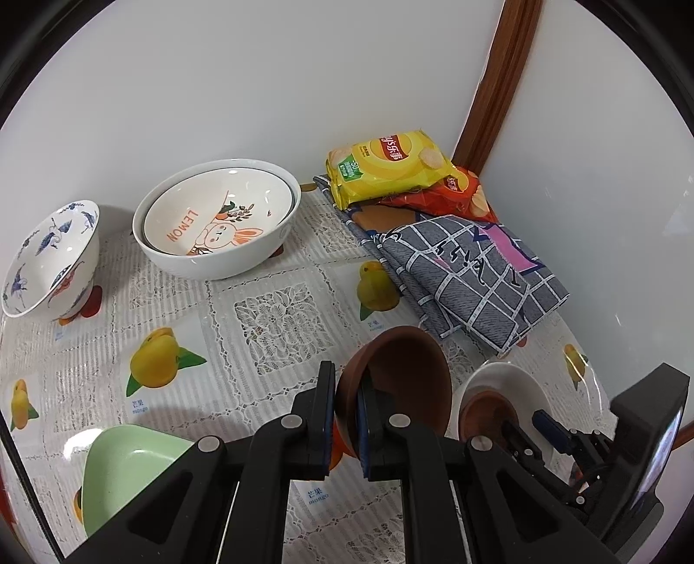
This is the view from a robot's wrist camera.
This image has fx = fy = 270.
### ok so the tilted brown bowl at <403, 382> and the spot at <492, 445>, which one is further away from the camera in this shot
Tell me briefly.
The tilted brown bowl at <403, 382>, it's more distant.

### Would you say the worktop at <260, 303> or the red packet at <456, 198> is farther from the camera? Tell me briefly.
The red packet lies farther out.

### Nearer to camera: the white plate at <512, 385>, or the spot at <322, 133>? Tell me briefly.
I'd say the white plate at <512, 385>.

